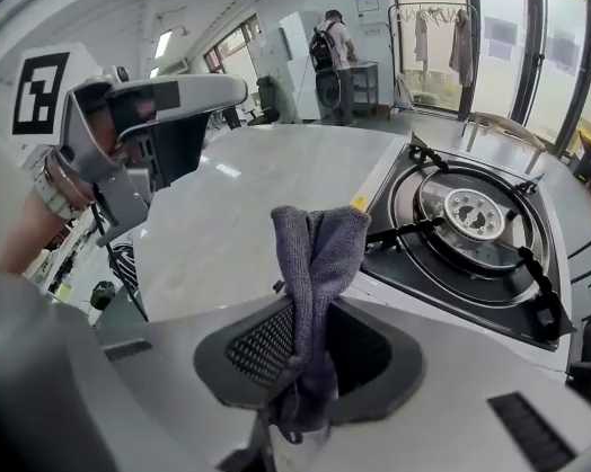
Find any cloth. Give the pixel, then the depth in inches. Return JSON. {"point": [317, 258], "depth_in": 3.8}
